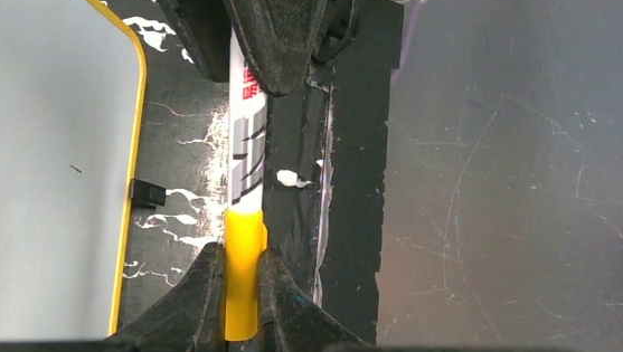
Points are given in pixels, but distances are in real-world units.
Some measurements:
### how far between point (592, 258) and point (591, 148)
0.111 m

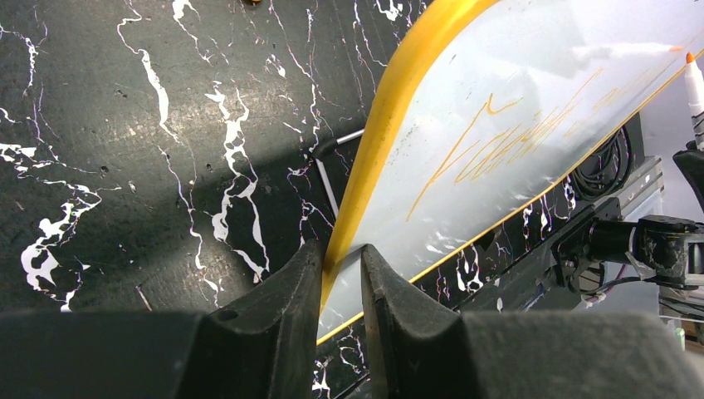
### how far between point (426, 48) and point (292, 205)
0.233 m

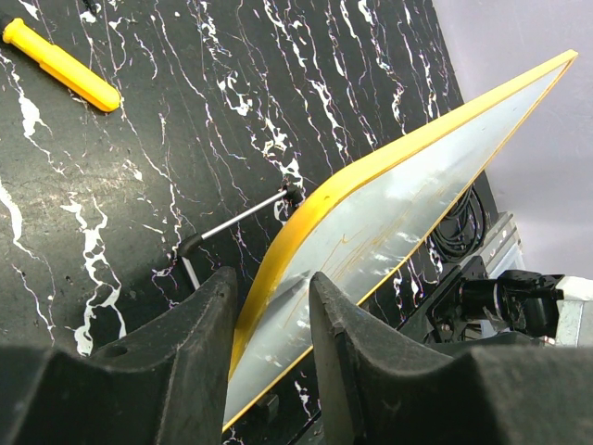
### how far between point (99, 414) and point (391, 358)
0.046 m

